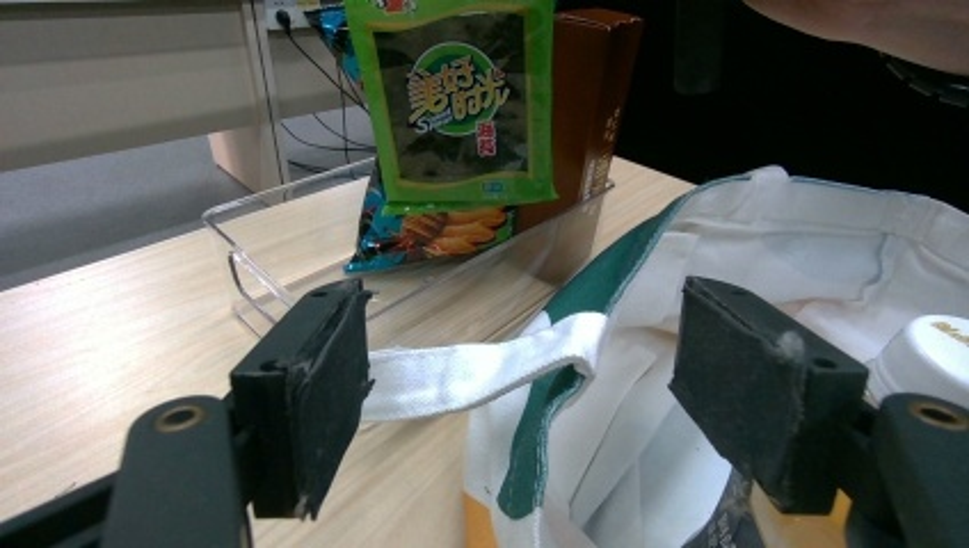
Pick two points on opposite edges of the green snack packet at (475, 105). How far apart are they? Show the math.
Physical span: about 10.6 cm
Edges: (368, 107), (548, 105)
Apparent span = sqrt((548 - 368)^2 + (107 - 105)^2) = 180 px
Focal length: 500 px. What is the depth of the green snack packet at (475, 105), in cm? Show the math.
Distance from the camera = focal length * physical span / apparent span = 500 * 10.6 / 180 = 29.4 cm
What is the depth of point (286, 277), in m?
0.387
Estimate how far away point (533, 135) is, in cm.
30.4
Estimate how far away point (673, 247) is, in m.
0.271
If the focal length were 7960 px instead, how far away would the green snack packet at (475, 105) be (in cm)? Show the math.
Distance from the camera = focal length * physical span / apparent span = 7960 * 10.6 / 180 = 468.8 cm
